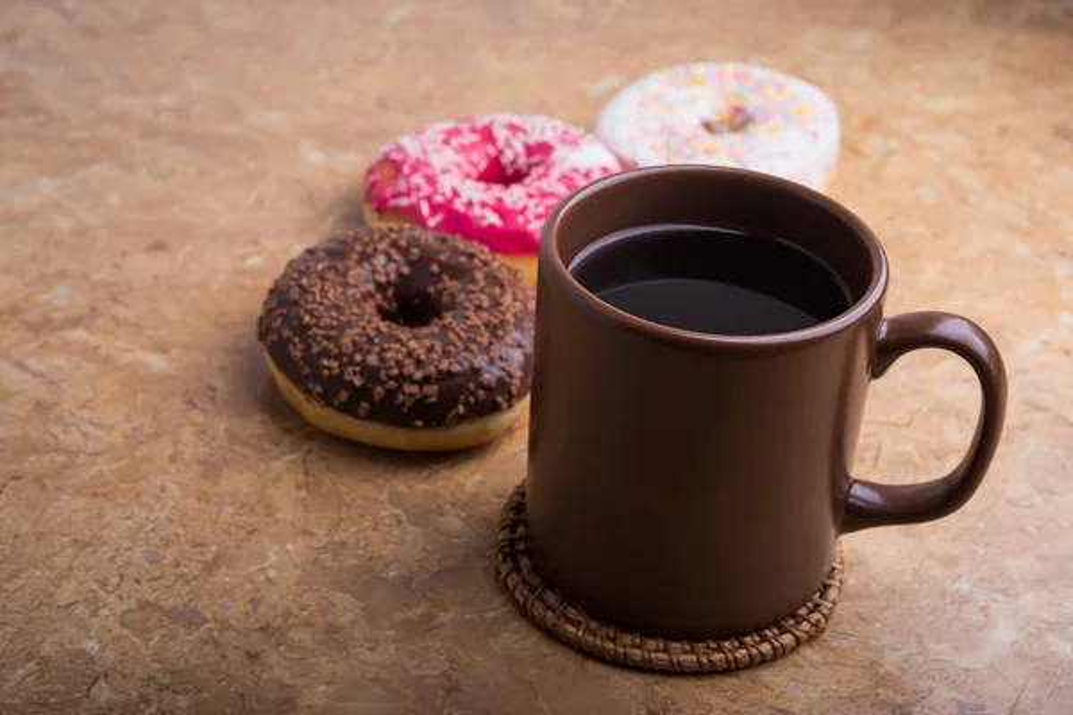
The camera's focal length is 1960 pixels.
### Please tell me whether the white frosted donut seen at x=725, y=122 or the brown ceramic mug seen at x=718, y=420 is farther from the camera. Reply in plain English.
Of the pair the white frosted donut seen at x=725, y=122 and the brown ceramic mug seen at x=718, y=420, the one farther out is the white frosted donut.

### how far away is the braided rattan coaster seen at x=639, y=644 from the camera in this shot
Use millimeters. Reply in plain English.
In camera coordinates, the braided rattan coaster seen at x=639, y=644 has a depth of 501 mm.

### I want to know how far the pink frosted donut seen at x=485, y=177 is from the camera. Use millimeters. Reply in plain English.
From where the picture was taken, the pink frosted donut seen at x=485, y=177 is about 687 mm away.

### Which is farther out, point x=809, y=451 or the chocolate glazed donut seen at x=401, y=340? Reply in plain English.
As for point x=809, y=451 and the chocolate glazed donut seen at x=401, y=340, the farther away is the chocolate glazed donut seen at x=401, y=340.

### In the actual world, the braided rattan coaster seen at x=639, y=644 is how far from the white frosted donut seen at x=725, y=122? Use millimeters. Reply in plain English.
From the braided rattan coaster seen at x=639, y=644 to the white frosted donut seen at x=725, y=122 it is 271 mm.

